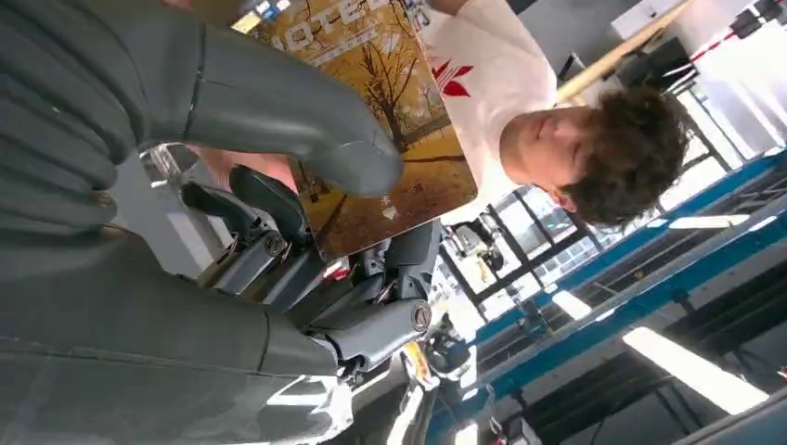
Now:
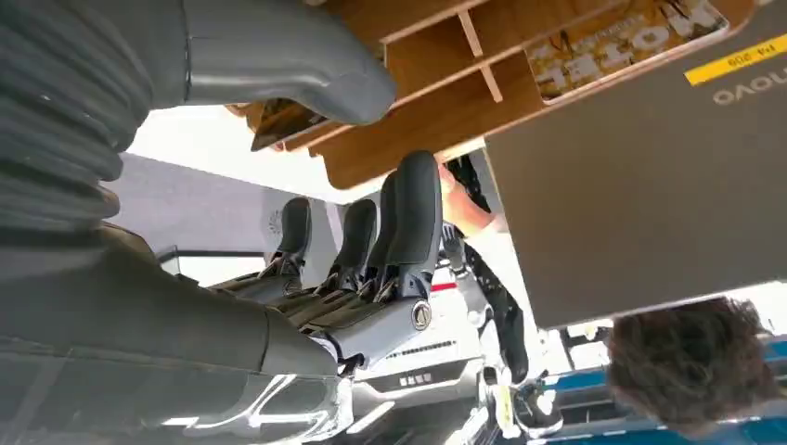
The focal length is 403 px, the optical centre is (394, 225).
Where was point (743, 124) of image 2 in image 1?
out of view
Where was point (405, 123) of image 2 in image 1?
out of view
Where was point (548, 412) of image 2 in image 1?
[459, 352]
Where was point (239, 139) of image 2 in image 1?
out of view
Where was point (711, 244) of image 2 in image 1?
out of view
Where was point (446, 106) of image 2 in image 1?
out of view
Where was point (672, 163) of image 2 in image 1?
out of view
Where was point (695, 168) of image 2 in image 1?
out of view
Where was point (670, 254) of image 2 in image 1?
out of view
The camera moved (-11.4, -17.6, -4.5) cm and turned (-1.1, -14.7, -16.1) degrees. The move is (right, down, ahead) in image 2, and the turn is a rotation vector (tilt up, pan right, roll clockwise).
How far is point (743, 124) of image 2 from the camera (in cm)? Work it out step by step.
In image 1: out of view, so can't triangulate
Depth by eye ≈ 24.6 cm
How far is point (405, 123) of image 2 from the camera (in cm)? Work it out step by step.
In image 1: out of view, so can't triangulate
Depth by eye ≈ 19.9 cm
